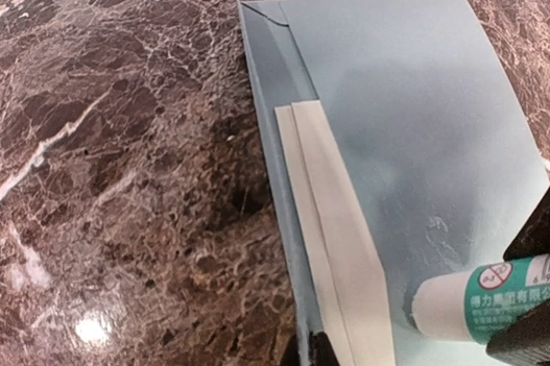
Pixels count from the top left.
Laying a cloth over one half of the frame, right or left, which half leaves the envelope near (425, 105) covered?
Answer:
right
If a tool sweeps the envelope near (425, 105) rightward in the camera image, does the envelope near (425, 105) get closer to the cream folded letter near (331, 240)?
Answer:
no
